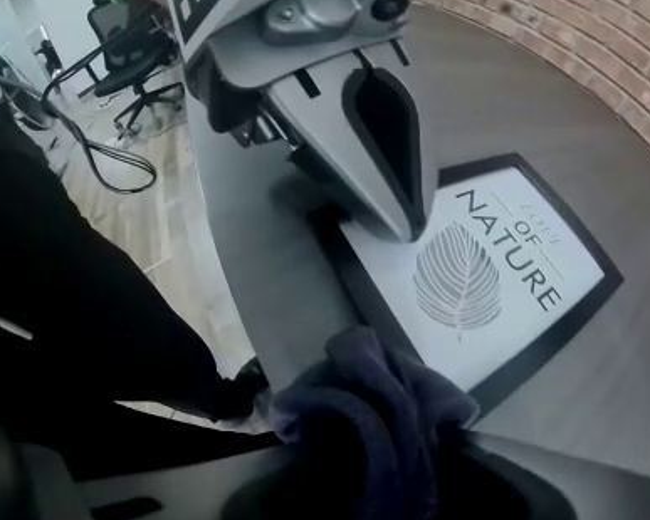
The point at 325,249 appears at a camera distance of 16 cm.
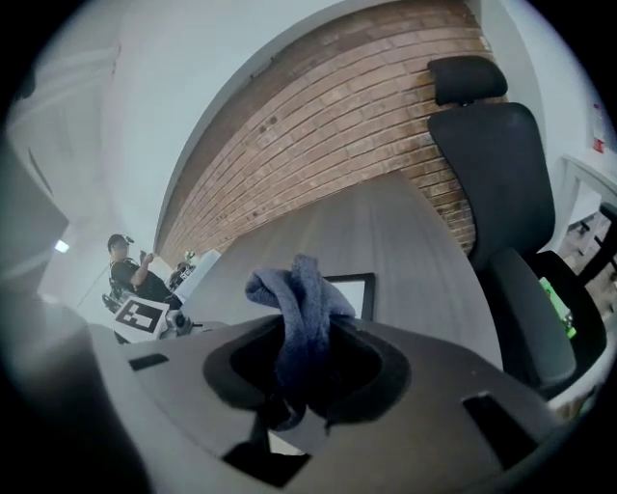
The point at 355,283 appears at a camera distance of 26 cm.
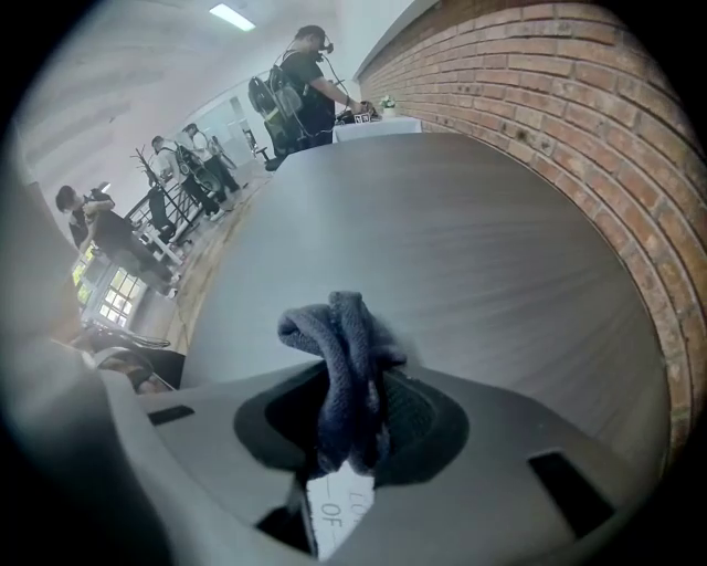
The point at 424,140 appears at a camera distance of 46 cm.
